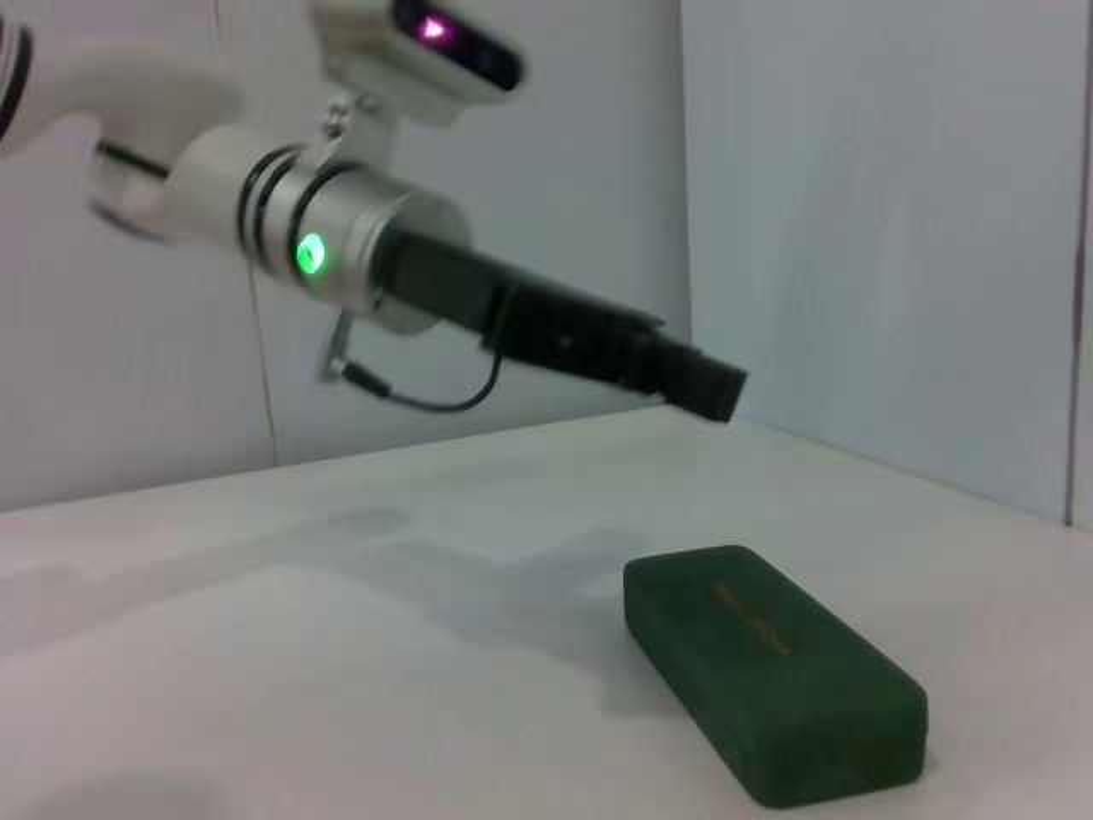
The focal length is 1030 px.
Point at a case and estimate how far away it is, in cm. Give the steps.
Pixel: (779, 675)
Endpoints: (699, 726), (839, 620)
Size in pixels = √((839 − 699)² + (726 − 620)²) = 176 px
True size ≈ 6.8 cm
Depth = focal length × true size ÷ size in pixels = 1030 × 6.8 ÷ 176 = 39.8 cm
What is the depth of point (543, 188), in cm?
79.7
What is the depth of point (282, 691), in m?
0.43
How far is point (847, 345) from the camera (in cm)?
70.3
